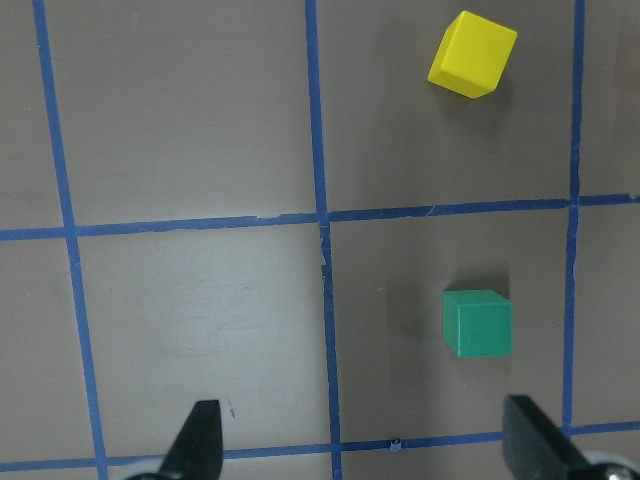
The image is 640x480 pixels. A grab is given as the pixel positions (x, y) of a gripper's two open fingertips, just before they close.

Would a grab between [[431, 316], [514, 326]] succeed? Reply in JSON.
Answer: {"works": true}

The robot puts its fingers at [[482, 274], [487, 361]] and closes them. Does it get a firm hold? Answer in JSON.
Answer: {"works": true}

